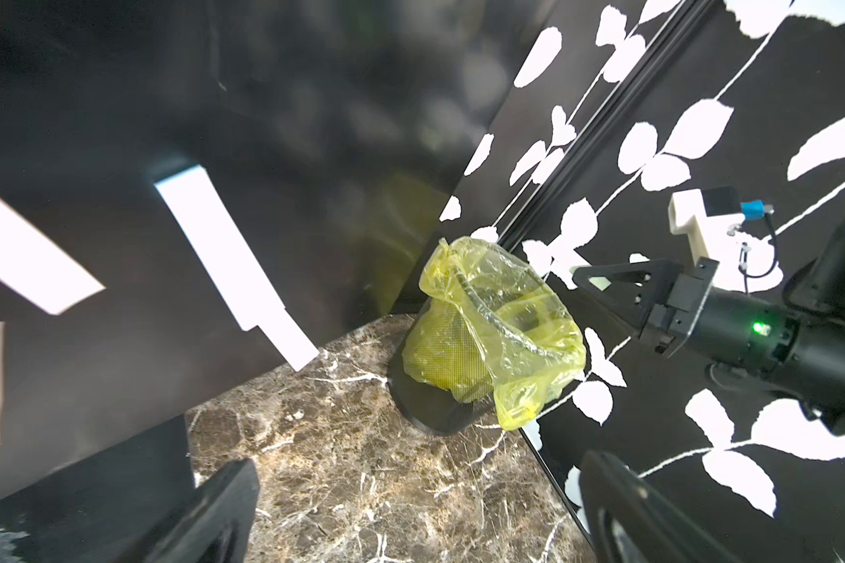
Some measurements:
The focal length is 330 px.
Query: Tell me the horizontal and vertical moves to align the end effector with the thin pale sticky note located at (35, 274). A rough figure will do. Reply in plain English.
Result: Depth aside, aligning with the thin pale sticky note located at (35, 274) needs a move of 15 centimetres to the left and 3 centimetres up.
Query: How big is the sideways gap from the hand to the yellow-green bag located at (496, 340), and which way? A rough figure will do. Reply in plain English.
Result: Relative to the jaws, the side-to-side position of the yellow-green bag located at (496, 340) is 11 centimetres to the right.
Query: if the hand moves 10 centimetres straight ahead, does it still fall short of the yellow-green bag located at (496, 340)
True or false?
Result: true
Query: Along the gripper's pointing direction, how far is the fingertip plane from the thin pale sticky note located at (35, 274)? A rough figure will do. Reply in plain English.
Result: The axial distance from the jaws to the thin pale sticky note located at (35, 274) is 6 centimetres.
